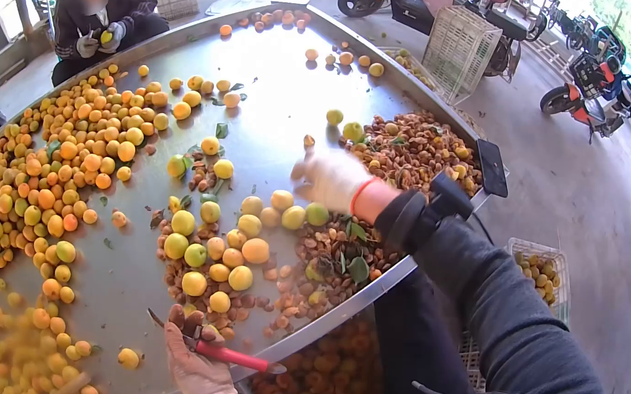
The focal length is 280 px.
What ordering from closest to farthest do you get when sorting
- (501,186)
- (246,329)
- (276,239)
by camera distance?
(246,329) < (276,239) < (501,186)

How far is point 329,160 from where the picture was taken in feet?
1.38

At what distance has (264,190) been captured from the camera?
58.9cm

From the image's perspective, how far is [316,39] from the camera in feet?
3.06

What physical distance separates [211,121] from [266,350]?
1.833ft

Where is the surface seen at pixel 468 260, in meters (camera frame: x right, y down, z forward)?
(0.184, 0.075, 0.296)

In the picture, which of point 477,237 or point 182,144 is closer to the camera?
point 477,237

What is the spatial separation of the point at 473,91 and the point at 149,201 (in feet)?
6.71

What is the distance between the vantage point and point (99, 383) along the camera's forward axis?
0.33 m

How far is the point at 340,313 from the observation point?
16.27 inches

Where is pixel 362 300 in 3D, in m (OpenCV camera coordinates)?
(0.078, 0.165, 0.430)

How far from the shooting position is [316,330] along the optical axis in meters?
0.40

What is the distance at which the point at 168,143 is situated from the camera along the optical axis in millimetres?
634

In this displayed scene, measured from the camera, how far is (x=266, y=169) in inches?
24.37

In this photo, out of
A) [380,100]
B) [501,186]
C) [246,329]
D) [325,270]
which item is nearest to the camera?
[246,329]

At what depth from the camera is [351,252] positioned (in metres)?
0.51

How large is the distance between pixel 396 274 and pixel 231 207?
356mm

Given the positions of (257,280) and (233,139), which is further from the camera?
(233,139)

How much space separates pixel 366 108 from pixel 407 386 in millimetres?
686

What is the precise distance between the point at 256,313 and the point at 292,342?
3.72 inches

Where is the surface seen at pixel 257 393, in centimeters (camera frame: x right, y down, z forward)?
(-11.4, 43.8, 50.6)

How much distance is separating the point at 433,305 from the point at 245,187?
0.45 metres

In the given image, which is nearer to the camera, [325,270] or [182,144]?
[325,270]
